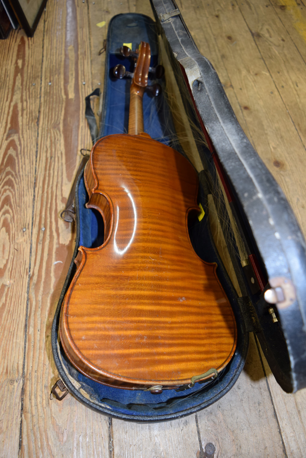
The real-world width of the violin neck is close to 2 centimetres.
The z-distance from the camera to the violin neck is 68 centimetres.
